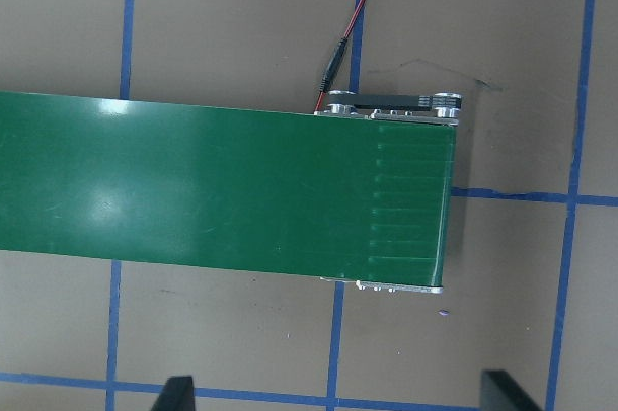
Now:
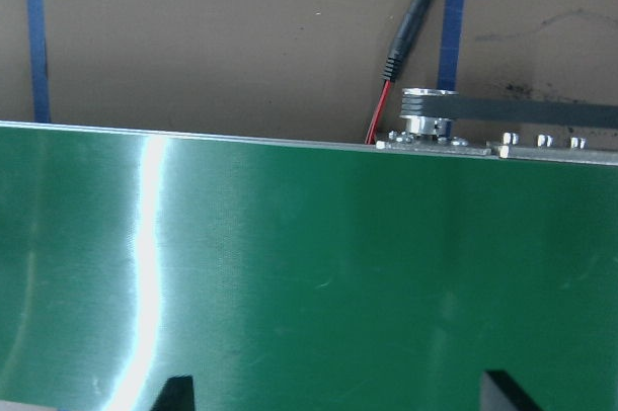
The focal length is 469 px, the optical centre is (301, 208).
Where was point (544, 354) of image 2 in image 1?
[399, 219]
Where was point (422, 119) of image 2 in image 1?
[338, 106]
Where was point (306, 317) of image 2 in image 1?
[279, 202]
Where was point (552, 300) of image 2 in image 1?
[400, 189]
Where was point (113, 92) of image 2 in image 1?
[169, 96]
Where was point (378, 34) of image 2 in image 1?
[317, 68]
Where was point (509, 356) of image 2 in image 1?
[381, 220]
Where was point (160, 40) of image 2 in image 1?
[198, 68]
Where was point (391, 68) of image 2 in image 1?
[324, 85]
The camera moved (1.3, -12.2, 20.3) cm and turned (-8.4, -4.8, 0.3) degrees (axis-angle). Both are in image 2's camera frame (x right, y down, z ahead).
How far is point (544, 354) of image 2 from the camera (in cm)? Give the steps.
Match in image 1: (399, 219)
Lens distortion: small
With the camera's turn undone = (399, 219) rotated by (8.4, 4.8, -0.3) degrees = (442, 149)
Disparity in y = 149 - 354 = -205 px
Pixels from centre = 149 - 208 = -59 px
Depth = (focal length × move down - pixels from centre × move ahead) / disparity = (469 × (-12.2) - (-59) × 20.3) / (-205) = (-5721.8 - (-1197.7)) / (-205) = -4524.1 / (-205) = 22.1 cm
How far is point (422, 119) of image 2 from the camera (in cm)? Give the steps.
Match in image 1: (338, 106)
Lens distortion: small
With the camera's turn undone = (338, 106) rotated by (8.4, 4.8, -0.3) degrees = (380, 29)
Disparity in y = 29 - 119 = -90 px
Pixels from centre = 29 - 208 = -179 px
Depth = (focal length × move down - pixels from centre × move ahead) / disparity = (469 × (-12.2) - (-179) × 20.3) / (-90) = (-5721.8 - (-3633.7)) / (-90) = -2088.1 / (-90) = 23.2 cm
